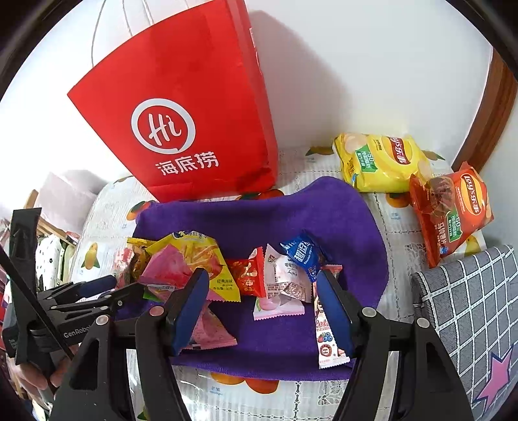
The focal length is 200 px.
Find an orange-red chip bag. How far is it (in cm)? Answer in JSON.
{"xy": [247, 272], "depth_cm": 20.7}
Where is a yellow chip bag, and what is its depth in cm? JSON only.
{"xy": [380, 164], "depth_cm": 24.3}
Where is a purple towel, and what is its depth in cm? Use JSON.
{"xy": [277, 348], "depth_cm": 18.8}
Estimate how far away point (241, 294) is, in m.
0.210
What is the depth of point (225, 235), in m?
0.271
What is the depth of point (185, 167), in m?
0.252
